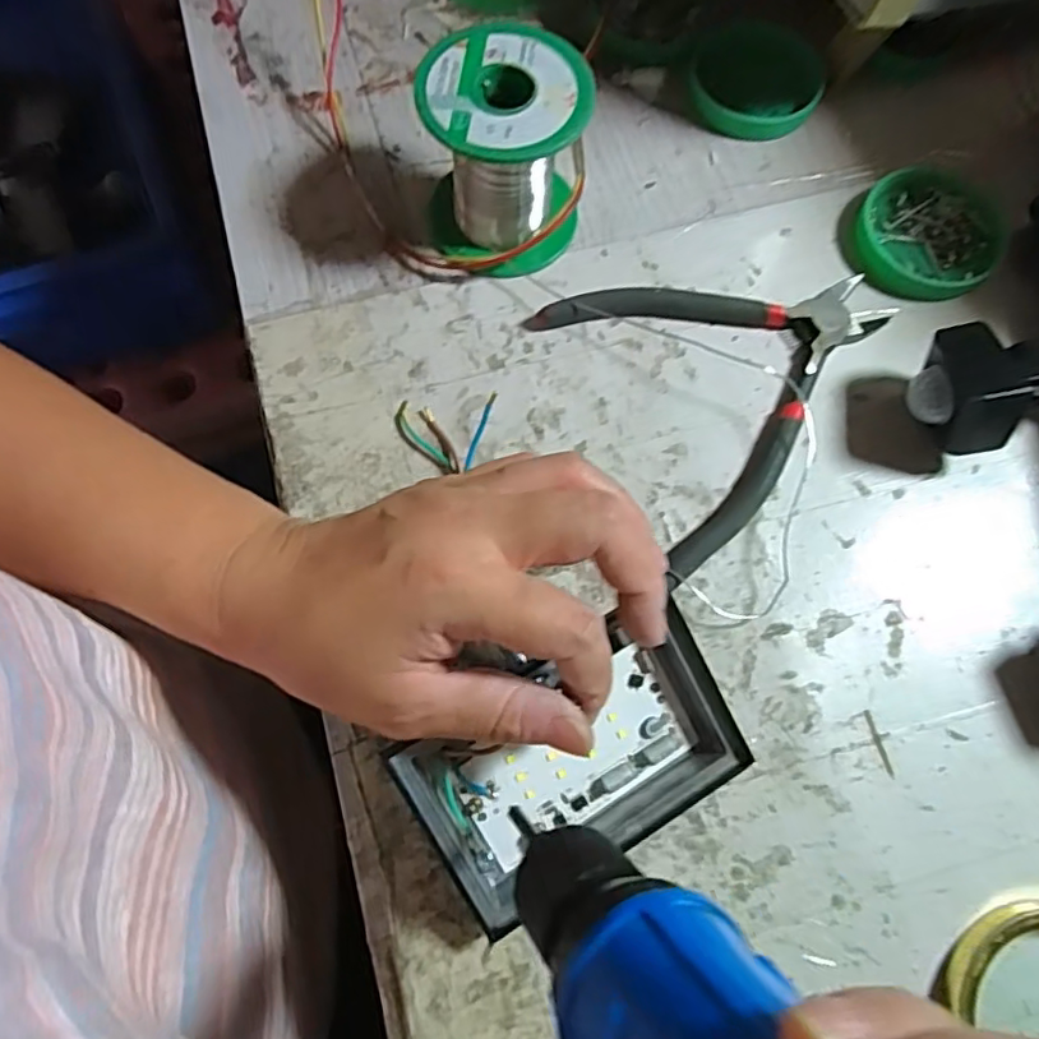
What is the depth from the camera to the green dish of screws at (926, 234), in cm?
33.9
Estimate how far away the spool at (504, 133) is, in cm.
31.0
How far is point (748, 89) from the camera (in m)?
0.354
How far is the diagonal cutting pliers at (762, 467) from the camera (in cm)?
31.5
